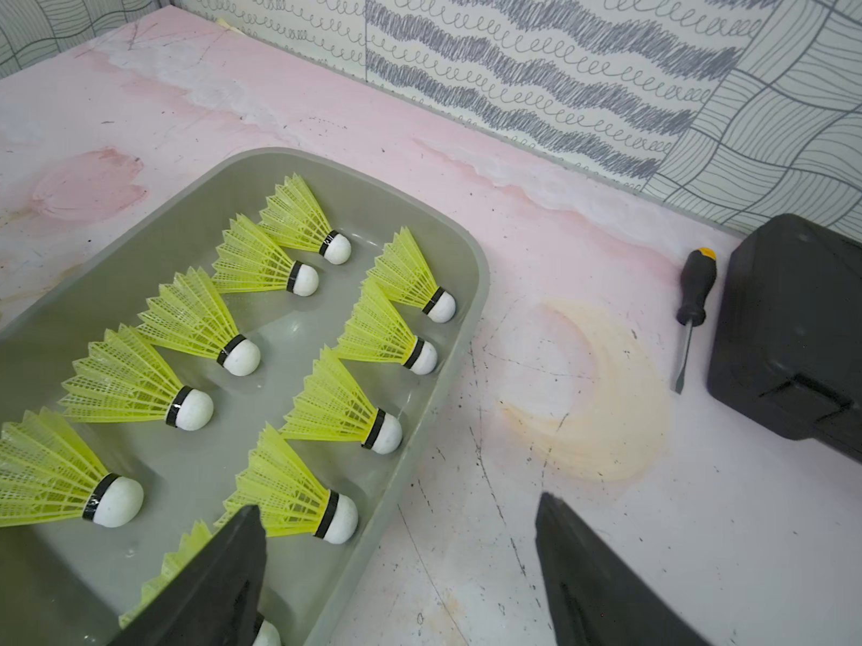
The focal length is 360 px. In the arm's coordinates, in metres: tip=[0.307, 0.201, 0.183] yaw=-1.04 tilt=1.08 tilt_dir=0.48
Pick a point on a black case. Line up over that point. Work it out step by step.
Black case: at (817, 335)
Where the gripper would land: (375, 561)
Error right in the picture ≈ 0.314 m
Error up in the picture ≈ 0.129 m
Picture right, in the arm's axes = (cos(yaw), sin(yaw)) = (cos(-1.04), sin(-1.04)) = (0.506, -0.862)
Picture up, in the arm's axes = (-sin(yaw), cos(yaw)) = (0.862, 0.506)
Move = error right × picture right + error up × picture up = 0.314 × (0.506, -0.862) + 0.129 × (0.862, 0.506) = (0.270, -0.205) m
Target = tip + move = (0.307, 0.201) + (0.270, -0.205) = (0.577, -0.004) m
Length of the move = √(0.270² + (-0.205)²) = 0.339 m
Lined up already (within 0.02 m)? 0.339 ≥ 0.02, so no
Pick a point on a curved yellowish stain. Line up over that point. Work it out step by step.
Curved yellowish stain: at (605, 440)
Where the gripper would land: (375, 561)
Error right in the picture ≈ 0.174 m
Error up in the picture ≈ 0.075 m
Picture right, in the arm's axes = (cos(yaw), sin(yaw)) = (cos(-1.04), sin(-1.04)) = (0.506, -0.862)
Picture up, in the arm's axes = (-sin(yaw), cos(yaw)) = (0.862, 0.506)
Move = error right × picture right + error up × picture up = 0.174 × (0.506, -0.862) + 0.075 × (0.862, 0.506) = (0.153, -0.112) m
Target = tip + move = (0.307, 0.201) + (0.153, -0.112) = (0.460, 0.089) m
Length of the move = √(0.153² + (-0.112)²) = 0.190 m
Lined up already (within 0.02 m)? 0.190 ≥ 0.02, so no
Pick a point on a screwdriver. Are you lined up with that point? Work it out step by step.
Screwdriver: at (699, 270)
Where the gripper would land: (375, 561)
Error right in the picture ≈ 0.300 m
Error up in the picture ≈ 0.221 m
Picture right, in the arm's axes = (cos(yaw), sin(yaw)) = (cos(-1.04), sin(-1.04)) = (0.506, -0.862)
Picture up, in the arm's axes = (-sin(yaw), cos(yaw)) = (0.862, 0.506)
Move = error right × picture right + error up × picture up = 0.300 × (0.506, -0.862) + 0.221 × (0.862, 0.506) = (0.342, -0.147) m
Target = tip + move = (0.307, 0.201) + (0.342, -0.147) = (0.649, 0.054) m
Length of the move = √(0.342² + (-0.147)²) = 0.372 m
Lined up (within 0.02 m)? 0.372 ≥ 0.02, so no
